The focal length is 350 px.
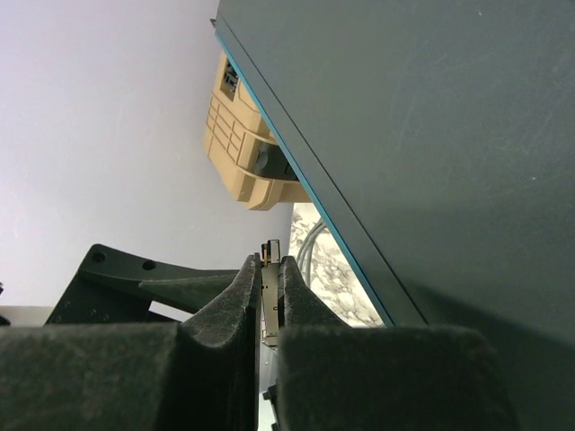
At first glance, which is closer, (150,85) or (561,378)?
(561,378)

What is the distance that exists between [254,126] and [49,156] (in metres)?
0.373

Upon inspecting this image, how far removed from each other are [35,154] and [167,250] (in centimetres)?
28.0

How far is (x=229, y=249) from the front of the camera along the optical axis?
0.783 metres

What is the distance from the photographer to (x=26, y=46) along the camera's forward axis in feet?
1.808

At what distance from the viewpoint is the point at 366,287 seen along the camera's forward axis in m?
0.161

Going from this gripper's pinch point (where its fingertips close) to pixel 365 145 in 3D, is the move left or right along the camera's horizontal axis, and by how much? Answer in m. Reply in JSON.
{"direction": "right", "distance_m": 0.040}

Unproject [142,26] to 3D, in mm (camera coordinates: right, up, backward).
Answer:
(-266, 344, -626)

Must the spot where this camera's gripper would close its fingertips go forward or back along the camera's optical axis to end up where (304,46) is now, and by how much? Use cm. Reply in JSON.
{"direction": "forward", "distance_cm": 5.0}

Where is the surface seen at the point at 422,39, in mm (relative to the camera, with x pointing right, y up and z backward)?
(50, 67, -131)

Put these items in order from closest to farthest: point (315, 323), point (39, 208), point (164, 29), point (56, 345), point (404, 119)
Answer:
point (56, 345)
point (315, 323)
point (404, 119)
point (39, 208)
point (164, 29)

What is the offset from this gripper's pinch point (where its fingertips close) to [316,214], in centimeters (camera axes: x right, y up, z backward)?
(5.9, 2.7, -56.8)

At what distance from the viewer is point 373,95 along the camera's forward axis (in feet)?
0.506

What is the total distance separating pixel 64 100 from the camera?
0.586 metres

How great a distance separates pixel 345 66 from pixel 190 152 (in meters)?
0.582

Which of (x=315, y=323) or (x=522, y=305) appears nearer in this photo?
(x=315, y=323)

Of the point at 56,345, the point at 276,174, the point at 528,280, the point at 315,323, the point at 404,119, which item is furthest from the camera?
the point at 276,174

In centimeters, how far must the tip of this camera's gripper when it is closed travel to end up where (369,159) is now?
6.2

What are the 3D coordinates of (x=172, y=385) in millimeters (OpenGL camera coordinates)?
(-14, -19, -40)

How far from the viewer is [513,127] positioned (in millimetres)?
105

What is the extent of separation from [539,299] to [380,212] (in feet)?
0.222

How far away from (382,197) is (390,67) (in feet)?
0.178

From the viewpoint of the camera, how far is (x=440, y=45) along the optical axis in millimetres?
125

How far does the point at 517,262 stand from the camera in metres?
0.105

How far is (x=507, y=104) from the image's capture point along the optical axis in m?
0.106

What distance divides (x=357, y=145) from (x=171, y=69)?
1.995 feet

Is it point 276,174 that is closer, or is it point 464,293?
point 464,293
